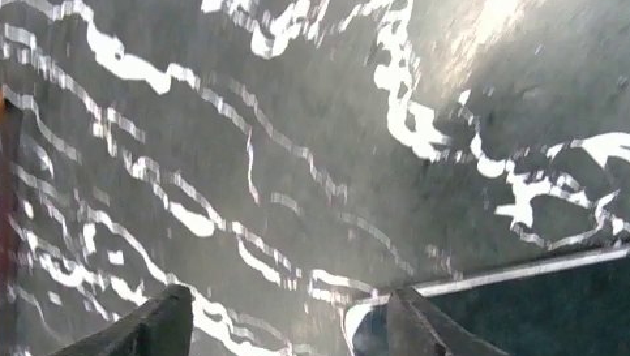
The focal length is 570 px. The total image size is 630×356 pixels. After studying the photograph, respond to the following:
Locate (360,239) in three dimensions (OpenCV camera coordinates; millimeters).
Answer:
(20, 28, 252)

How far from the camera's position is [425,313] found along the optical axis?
0.120 metres

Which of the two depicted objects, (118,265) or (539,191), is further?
(118,265)

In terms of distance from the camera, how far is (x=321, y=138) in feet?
0.810

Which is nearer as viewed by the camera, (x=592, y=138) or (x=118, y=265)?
(x=592, y=138)

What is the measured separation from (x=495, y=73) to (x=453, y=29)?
0.074ft

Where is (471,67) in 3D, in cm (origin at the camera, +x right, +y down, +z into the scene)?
(5.8, -4.1, 21.4)

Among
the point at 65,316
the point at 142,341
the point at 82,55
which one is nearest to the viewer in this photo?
the point at 142,341

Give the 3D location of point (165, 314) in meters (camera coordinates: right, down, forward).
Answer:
(-0.033, 0.030, 0.122)

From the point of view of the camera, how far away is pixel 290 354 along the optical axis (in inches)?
11.23

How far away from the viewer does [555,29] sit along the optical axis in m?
0.199

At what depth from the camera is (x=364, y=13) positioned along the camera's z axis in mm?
226

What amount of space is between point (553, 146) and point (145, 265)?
217 mm

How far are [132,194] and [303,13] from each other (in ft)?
0.445

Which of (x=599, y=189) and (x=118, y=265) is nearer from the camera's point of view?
(x=599, y=189)

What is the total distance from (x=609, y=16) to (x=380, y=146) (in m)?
0.093

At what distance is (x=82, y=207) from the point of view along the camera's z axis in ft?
1.046

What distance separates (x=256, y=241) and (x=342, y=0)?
0.386 feet

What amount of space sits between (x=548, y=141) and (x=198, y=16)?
156 millimetres

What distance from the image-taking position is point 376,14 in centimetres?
22.4

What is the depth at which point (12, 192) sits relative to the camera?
0.340 m

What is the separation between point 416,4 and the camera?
0.711 feet

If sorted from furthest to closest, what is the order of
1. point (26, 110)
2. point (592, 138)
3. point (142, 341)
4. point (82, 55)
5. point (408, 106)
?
point (26, 110)
point (82, 55)
point (408, 106)
point (592, 138)
point (142, 341)
